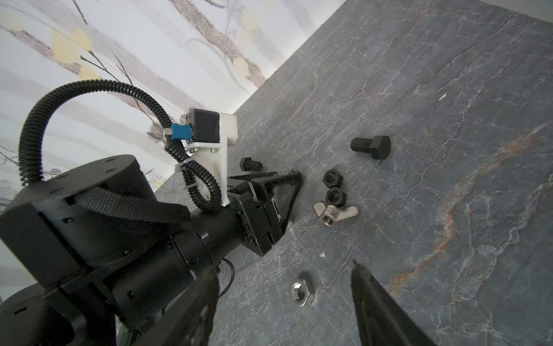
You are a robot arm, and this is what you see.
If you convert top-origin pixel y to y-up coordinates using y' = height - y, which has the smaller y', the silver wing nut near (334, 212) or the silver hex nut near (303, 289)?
the silver hex nut

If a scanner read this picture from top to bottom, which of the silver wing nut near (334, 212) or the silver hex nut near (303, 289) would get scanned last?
the silver hex nut

